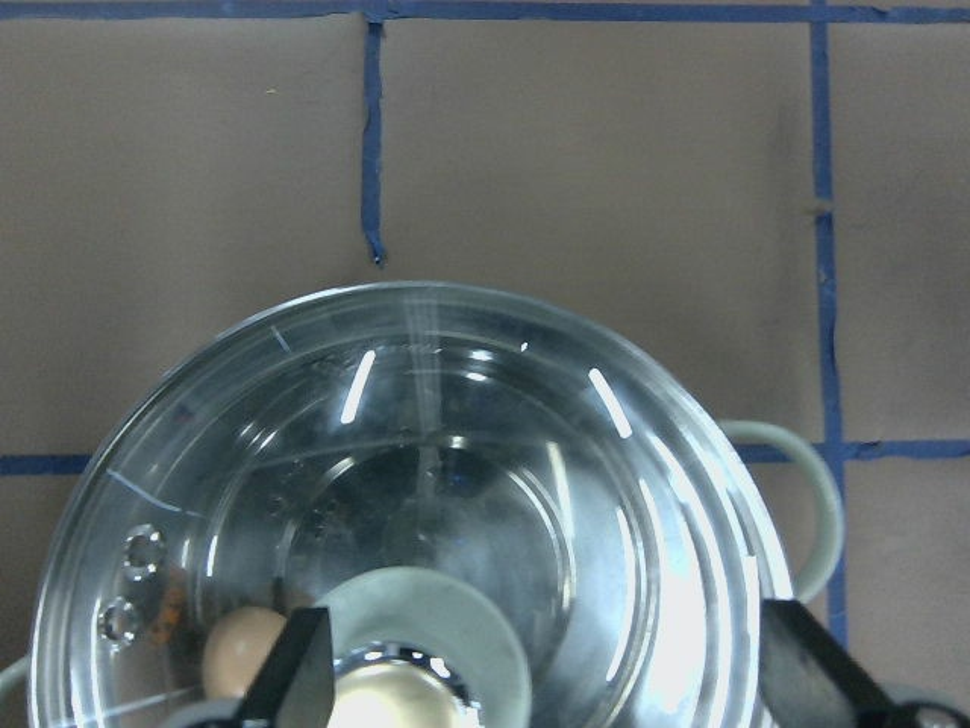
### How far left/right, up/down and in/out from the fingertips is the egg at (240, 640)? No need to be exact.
113 millimetres to the left, 68 millimetres down, 118 millimetres forward

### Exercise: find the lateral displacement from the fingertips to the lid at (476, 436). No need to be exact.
18 millimetres to the left

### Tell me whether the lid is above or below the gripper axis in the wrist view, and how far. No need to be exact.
8 millimetres up

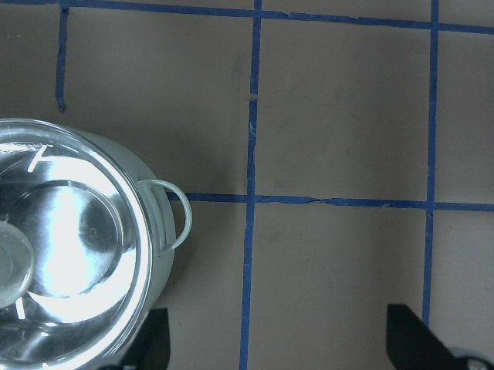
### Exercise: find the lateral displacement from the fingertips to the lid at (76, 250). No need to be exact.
209 millimetres to the left

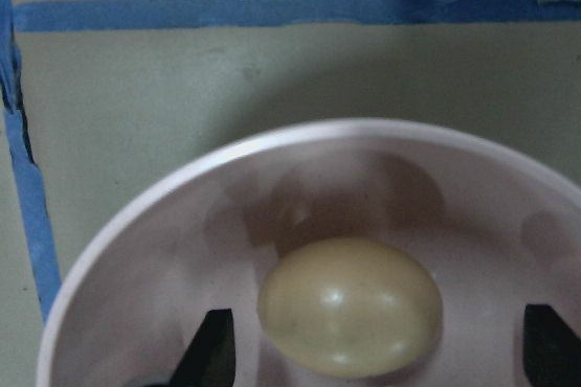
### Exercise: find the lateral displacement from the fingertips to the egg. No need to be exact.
9 millimetres to the left

